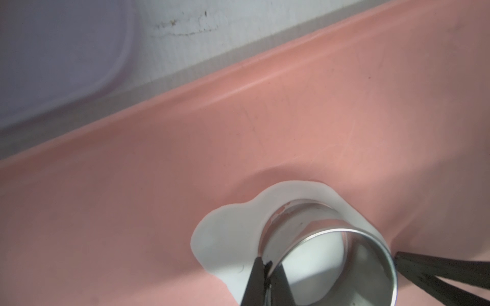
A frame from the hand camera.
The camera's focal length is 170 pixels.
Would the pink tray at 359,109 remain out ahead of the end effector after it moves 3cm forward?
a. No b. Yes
b

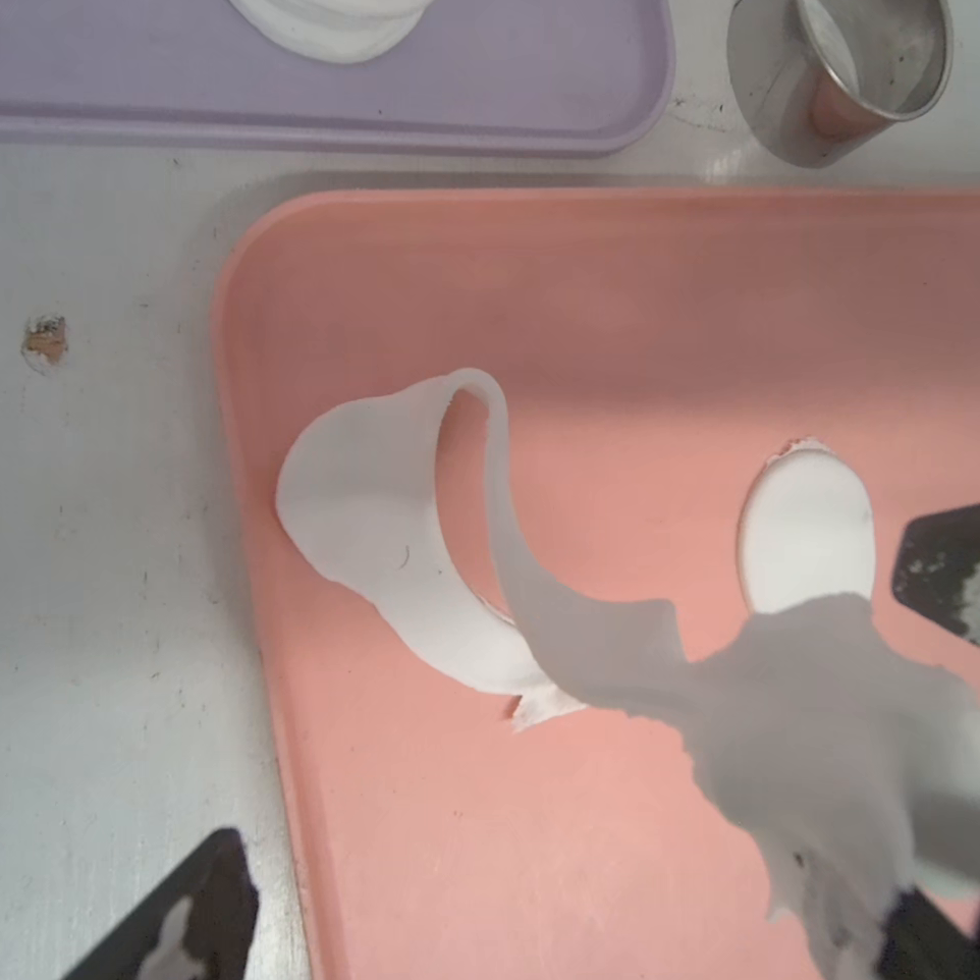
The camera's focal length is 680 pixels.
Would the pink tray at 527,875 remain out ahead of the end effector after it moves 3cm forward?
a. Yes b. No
a

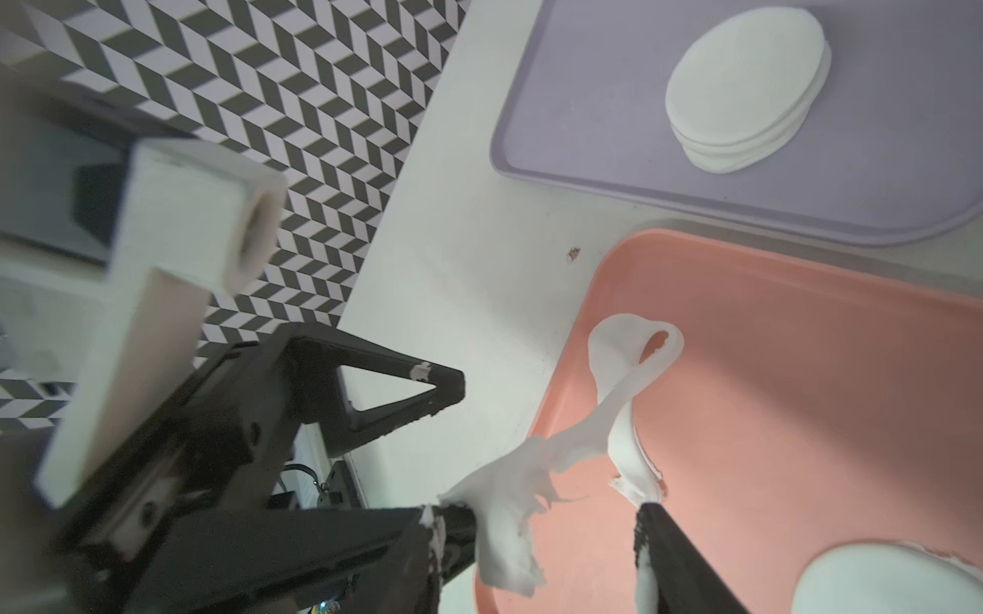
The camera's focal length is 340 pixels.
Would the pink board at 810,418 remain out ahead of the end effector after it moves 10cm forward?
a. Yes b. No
b

